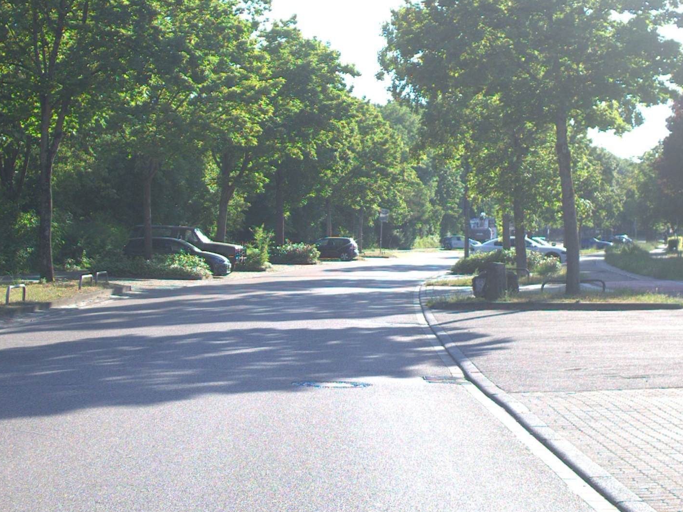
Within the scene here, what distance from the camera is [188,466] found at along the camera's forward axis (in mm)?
10997

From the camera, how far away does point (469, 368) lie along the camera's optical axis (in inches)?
812

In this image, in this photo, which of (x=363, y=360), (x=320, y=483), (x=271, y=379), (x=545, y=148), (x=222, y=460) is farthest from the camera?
(x=545, y=148)

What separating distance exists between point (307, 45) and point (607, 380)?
2353 inches

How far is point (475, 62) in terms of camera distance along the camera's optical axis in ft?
115

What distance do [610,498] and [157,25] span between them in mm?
33616

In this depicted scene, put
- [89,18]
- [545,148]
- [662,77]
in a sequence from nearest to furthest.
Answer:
[662,77], [89,18], [545,148]

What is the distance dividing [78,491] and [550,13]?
25191 mm

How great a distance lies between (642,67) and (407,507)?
25450 millimetres

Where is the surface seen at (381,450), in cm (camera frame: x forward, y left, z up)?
(1215, -29, -142)

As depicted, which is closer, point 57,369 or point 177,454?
point 177,454

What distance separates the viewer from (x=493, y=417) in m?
14.7

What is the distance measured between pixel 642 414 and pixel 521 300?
20.1m

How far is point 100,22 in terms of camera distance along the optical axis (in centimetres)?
4385

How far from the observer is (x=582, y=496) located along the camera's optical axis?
400 inches

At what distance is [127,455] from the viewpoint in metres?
11.6

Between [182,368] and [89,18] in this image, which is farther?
[89,18]

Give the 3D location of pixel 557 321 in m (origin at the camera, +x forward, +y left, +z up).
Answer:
(29.37, -3.82, -1.14)

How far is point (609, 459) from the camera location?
11747 mm

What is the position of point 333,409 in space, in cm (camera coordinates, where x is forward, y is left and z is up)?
(1513, 7, -139)

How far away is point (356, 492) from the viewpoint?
10.1 metres

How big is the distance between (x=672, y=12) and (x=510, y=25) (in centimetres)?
470
